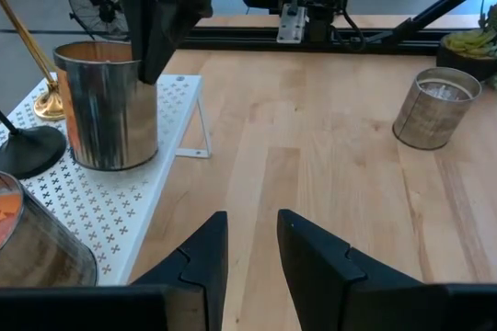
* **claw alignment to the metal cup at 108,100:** 9.3cm to the left, 2.8cm up.
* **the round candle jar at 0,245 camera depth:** 13.4cm.
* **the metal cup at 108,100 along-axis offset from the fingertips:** 12.1cm.
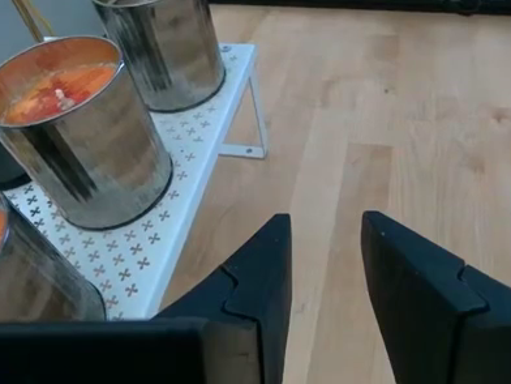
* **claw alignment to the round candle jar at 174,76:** 8.8cm to the left, 0.5cm up.
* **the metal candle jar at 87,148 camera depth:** 21.1cm.
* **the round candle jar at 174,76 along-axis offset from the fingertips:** 20.1cm.
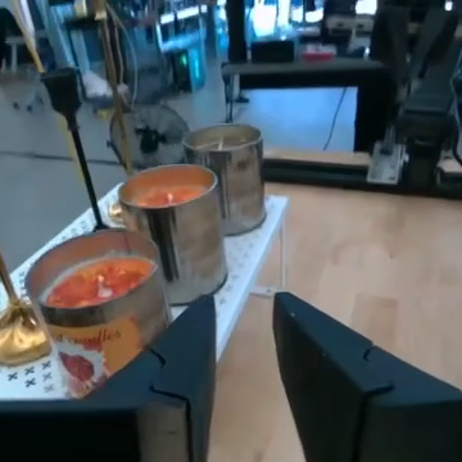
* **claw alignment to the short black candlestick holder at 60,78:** 11.5cm to the left, 6.0cm up.
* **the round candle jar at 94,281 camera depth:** 25.0cm.
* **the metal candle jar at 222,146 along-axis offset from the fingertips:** 30.4cm.
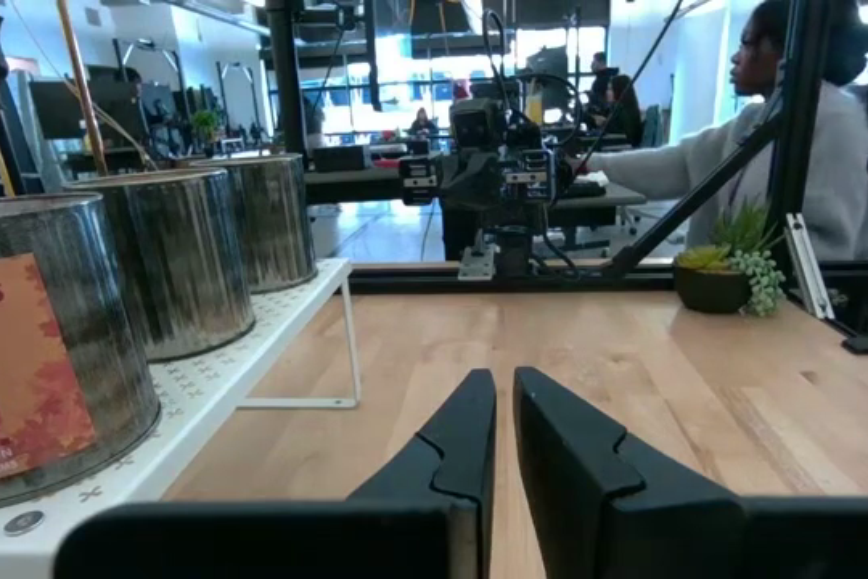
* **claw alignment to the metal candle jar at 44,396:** 13.6cm to the left, 2.9cm down.
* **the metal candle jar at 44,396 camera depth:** 15.9cm.
